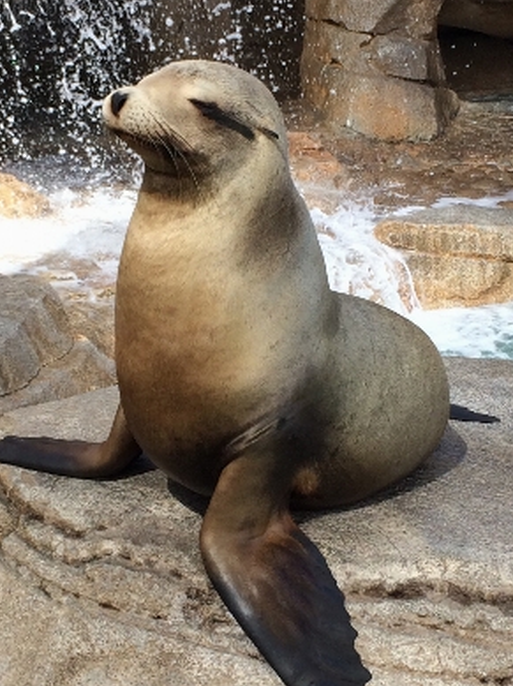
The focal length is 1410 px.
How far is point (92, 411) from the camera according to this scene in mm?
3726

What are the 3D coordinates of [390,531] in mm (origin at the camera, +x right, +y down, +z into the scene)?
(285, 402, 3010)

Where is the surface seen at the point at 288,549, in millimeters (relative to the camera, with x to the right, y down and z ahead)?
(63, 410, 2805)

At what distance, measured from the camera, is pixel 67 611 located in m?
2.79

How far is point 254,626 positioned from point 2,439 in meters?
0.98

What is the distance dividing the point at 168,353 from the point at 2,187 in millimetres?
5083

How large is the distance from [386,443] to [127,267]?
0.71m

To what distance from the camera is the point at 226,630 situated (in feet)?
8.96

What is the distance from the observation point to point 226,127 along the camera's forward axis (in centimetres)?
283

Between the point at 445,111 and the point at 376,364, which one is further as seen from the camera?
the point at 445,111

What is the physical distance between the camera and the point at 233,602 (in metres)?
2.66

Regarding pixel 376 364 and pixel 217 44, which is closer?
pixel 376 364

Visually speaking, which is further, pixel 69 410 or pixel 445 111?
pixel 445 111

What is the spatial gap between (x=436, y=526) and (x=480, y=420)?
810 millimetres

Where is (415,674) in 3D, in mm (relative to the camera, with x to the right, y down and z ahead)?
(300, 627, 2672)

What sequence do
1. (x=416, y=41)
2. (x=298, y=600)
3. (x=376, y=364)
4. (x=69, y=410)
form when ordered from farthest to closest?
1. (x=416, y=41)
2. (x=69, y=410)
3. (x=376, y=364)
4. (x=298, y=600)

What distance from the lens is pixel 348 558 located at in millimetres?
2875

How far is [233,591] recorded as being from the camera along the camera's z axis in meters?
2.67

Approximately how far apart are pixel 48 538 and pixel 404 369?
0.90 metres

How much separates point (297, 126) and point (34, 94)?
1.85m

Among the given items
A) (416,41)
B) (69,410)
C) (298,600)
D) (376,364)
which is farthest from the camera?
(416,41)

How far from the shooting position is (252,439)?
2887 millimetres

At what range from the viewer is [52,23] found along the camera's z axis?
31.9 ft
